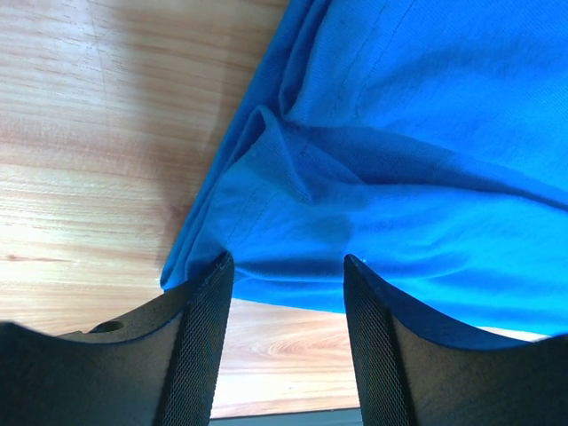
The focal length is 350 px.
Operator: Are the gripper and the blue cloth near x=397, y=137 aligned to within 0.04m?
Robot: no
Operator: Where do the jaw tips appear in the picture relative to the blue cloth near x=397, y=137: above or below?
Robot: below
